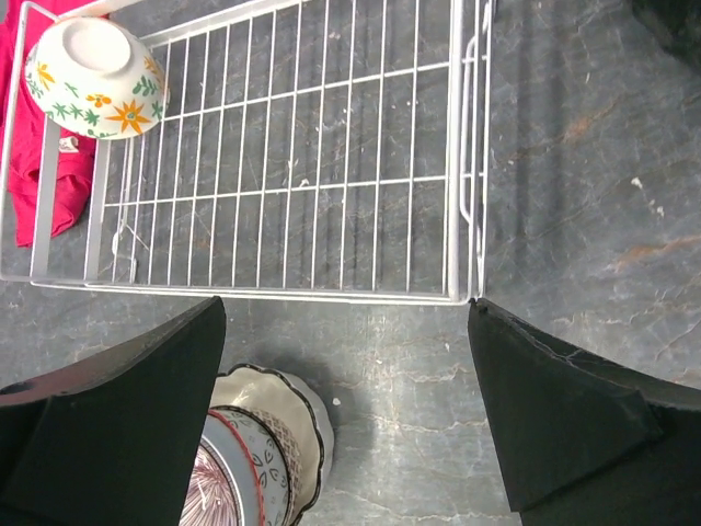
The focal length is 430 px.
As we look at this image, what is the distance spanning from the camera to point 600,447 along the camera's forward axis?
72 mm

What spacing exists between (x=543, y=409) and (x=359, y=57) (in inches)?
14.73

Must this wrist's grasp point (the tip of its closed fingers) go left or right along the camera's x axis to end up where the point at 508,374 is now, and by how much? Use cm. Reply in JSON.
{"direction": "right", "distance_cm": 4.4}

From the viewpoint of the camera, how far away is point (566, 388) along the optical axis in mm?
83

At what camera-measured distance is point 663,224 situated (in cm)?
28.6

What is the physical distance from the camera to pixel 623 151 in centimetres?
29.9

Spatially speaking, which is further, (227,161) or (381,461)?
(227,161)

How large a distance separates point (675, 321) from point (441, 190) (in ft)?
0.608

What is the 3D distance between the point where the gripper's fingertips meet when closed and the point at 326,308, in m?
0.240

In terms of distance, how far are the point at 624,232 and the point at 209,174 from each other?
1.264 ft

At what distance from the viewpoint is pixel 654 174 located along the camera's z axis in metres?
0.290

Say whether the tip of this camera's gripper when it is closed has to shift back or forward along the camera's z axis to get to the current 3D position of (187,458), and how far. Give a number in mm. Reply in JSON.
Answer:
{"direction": "back", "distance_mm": 35}

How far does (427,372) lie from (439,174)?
0.161 metres

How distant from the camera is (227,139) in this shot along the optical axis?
45.0cm

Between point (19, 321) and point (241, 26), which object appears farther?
point (19, 321)

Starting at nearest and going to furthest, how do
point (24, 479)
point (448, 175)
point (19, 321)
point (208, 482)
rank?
point (24, 479)
point (208, 482)
point (448, 175)
point (19, 321)

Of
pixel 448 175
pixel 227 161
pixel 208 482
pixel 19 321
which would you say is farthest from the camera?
pixel 19 321

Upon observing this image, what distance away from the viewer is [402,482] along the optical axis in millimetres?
347

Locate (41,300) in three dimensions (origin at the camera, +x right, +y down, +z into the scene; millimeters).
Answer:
(-413, 49, 566)

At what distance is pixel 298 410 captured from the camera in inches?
13.38

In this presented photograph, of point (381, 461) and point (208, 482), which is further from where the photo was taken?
point (381, 461)

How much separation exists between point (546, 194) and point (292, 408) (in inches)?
10.07

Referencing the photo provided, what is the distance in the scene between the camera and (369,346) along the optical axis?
36.8 cm

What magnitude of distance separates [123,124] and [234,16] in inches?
6.61

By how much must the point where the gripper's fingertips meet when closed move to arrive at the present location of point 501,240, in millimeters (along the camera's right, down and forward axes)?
(118, -35, 180)

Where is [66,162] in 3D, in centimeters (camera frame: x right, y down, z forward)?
(-35.5, -12.7, 52.9)

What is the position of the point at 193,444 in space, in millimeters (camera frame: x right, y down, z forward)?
(-44, 50, 118)
